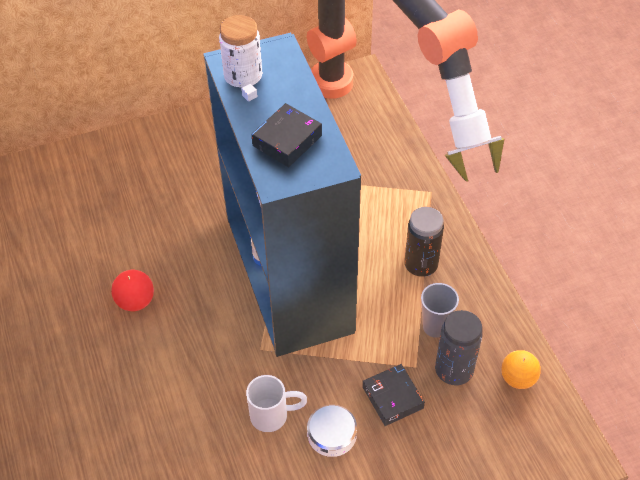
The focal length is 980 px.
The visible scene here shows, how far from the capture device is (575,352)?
8.349ft

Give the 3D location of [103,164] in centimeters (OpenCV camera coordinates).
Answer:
(-45.7, -15.9, 206.9)

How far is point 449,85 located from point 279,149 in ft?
1.504

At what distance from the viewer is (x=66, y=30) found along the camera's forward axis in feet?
6.418

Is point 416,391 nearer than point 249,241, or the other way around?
point 416,391

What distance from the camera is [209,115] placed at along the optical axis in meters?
2.150

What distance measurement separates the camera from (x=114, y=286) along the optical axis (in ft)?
5.941

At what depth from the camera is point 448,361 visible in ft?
5.534

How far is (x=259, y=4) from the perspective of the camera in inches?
82.08

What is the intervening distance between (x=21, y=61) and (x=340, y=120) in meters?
0.673

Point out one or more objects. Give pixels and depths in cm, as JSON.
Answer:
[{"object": "mug", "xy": [267, 397], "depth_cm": 172.9}, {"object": "jar", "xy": [458, 347], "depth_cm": 164.3}]

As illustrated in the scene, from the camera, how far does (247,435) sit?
1.696 meters

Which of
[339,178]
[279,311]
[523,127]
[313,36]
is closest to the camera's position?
[339,178]

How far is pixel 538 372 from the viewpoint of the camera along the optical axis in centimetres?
171.0

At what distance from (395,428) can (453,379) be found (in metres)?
0.135

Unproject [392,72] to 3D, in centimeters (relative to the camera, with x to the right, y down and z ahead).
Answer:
(23.4, -54.1, 316.6)

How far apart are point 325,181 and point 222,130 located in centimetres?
37.6

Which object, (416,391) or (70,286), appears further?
(70,286)
